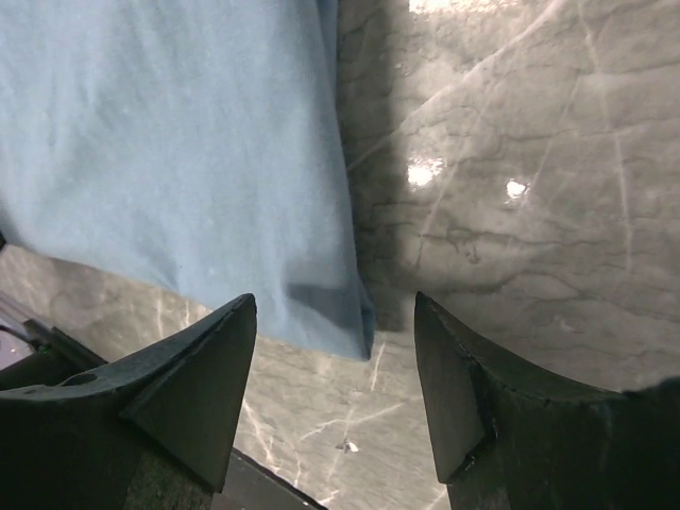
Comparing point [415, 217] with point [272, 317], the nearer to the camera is point [415, 217].
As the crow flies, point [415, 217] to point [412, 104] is 3.5 cm.
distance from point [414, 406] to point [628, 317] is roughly 9.3 cm
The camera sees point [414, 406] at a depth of 17.5 cm.
